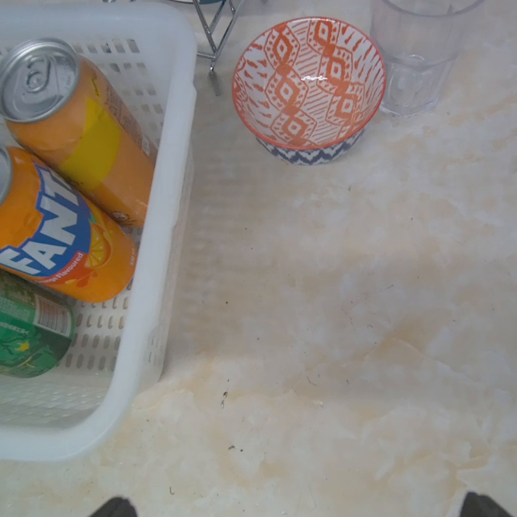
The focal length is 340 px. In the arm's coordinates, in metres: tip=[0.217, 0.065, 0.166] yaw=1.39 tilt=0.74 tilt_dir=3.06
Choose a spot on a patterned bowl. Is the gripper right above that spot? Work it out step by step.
Patterned bowl: pixel (308, 81)
Where the gripper would land: (321, 442)
Offset right in the picture ≈ -0.008 m
Offset up in the picture ≈ 0.278 m
Picture right, in the arm's axes = (cos(yaw), sin(yaw)) = (cos(1.39), sin(1.39)) = (0.180, 0.984)
Picture up, in the arm's axes = (-sin(yaw), cos(yaw)) = (-0.984, 0.180)
Move = offset right × picture right + offset up × picture up = -0.008 × (0.180, 0.984) + 0.278 × (-0.984, 0.180) = (-0.275, 0.042) m
Target = tip + move = (0.217, 0.065) + (-0.275, 0.042) = (-0.058, 0.107) m
Length of the move = √((-0.275)² + 0.042²) = 0.278 m
Lined up (within 0.02 m)? 0.278 ≥ 0.02, so no
